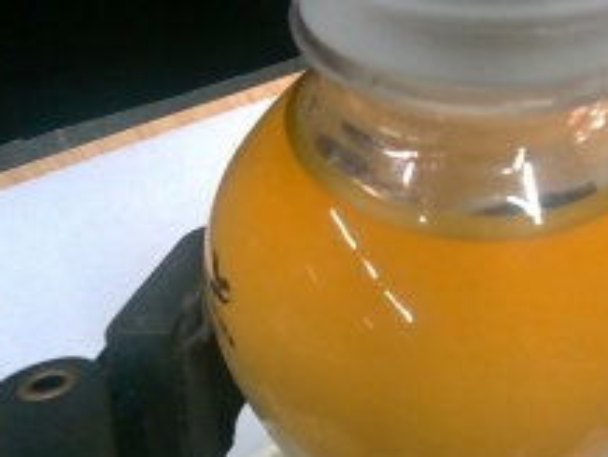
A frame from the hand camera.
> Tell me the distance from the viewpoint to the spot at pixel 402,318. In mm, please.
54 mm.
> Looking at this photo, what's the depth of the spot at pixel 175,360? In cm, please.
7 cm.
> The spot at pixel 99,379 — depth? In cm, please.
7 cm.
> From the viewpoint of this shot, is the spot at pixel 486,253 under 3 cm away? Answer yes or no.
No.
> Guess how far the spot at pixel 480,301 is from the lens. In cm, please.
5 cm.
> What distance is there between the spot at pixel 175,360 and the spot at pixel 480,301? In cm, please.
4 cm.
